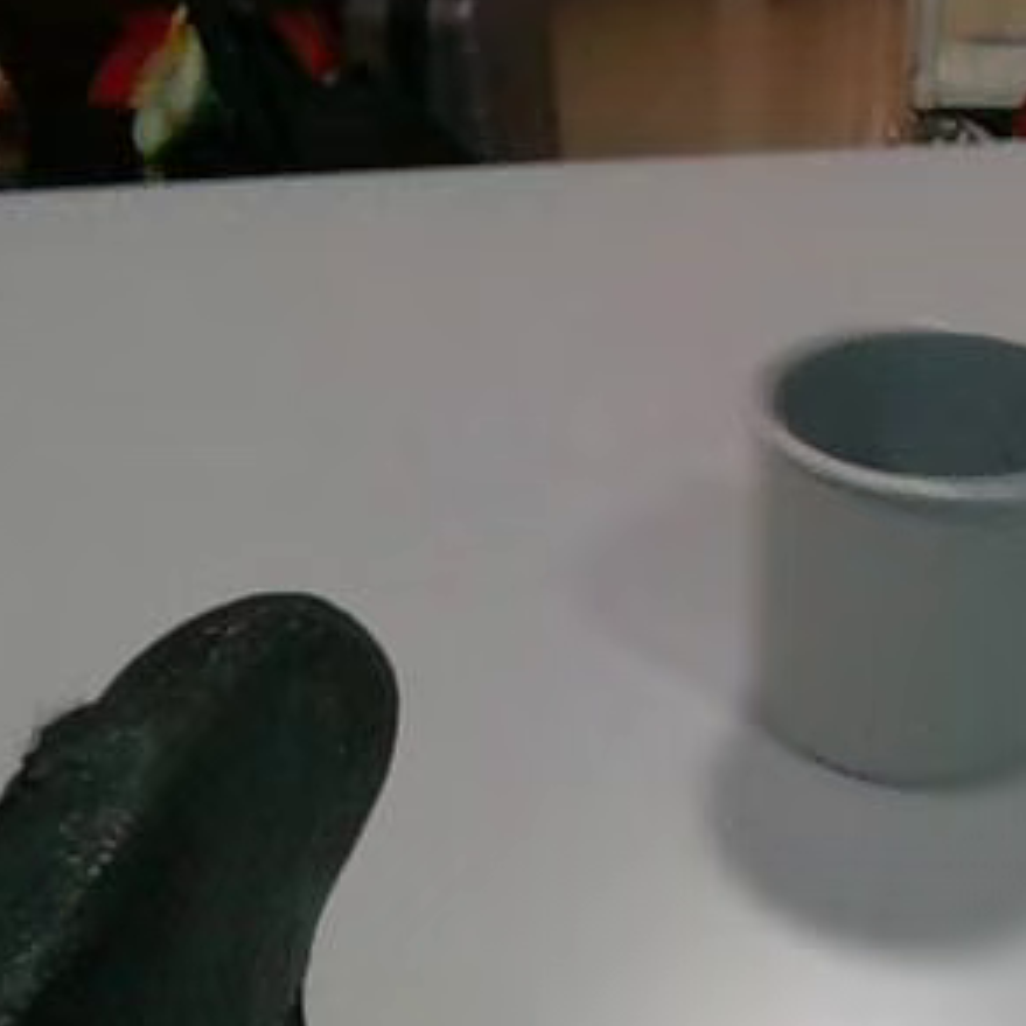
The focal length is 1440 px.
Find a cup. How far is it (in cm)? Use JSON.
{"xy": [933, 555], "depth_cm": 27.8}
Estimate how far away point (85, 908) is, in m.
0.06
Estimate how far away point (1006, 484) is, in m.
0.28
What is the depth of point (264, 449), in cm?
44.9
